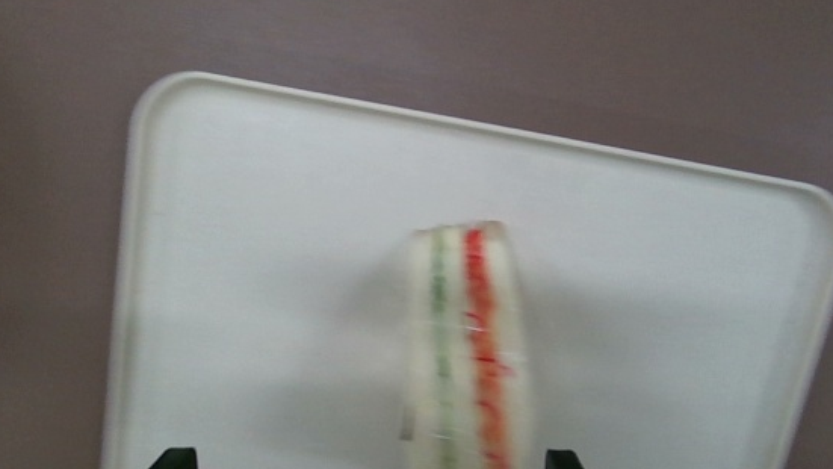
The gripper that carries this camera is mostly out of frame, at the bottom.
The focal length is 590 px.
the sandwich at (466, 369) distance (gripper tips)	11 cm
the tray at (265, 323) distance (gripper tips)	18 cm
